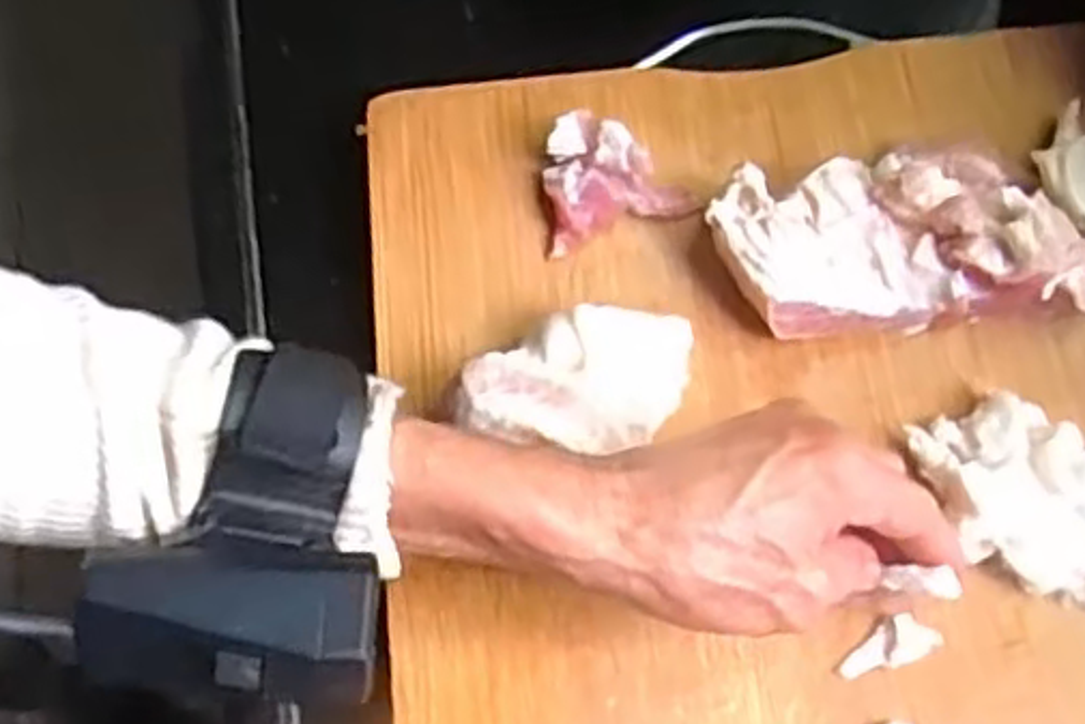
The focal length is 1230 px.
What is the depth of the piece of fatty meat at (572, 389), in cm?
43.4
